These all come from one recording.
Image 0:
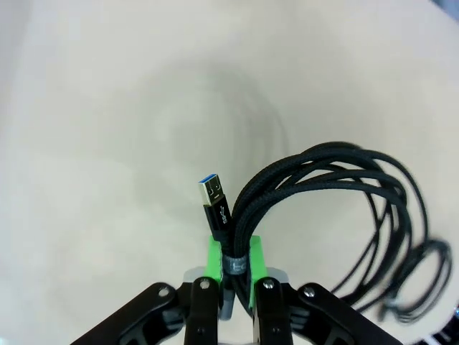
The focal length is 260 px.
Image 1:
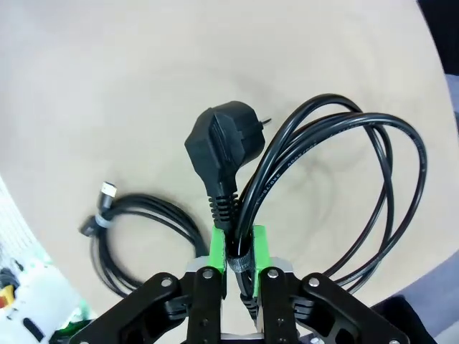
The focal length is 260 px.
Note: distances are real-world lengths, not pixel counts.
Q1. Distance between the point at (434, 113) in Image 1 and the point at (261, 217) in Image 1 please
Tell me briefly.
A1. About 0.244 m.

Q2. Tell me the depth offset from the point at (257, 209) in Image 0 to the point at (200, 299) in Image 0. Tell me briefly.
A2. Approximately -0.030 m.

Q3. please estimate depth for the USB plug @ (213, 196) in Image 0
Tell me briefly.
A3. I'd say 0.116 m.

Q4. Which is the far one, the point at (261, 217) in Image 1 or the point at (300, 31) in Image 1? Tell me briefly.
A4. the point at (261, 217) in Image 1

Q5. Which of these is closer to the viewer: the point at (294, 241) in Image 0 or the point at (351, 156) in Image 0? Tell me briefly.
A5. The point at (351, 156) in Image 0, I think.

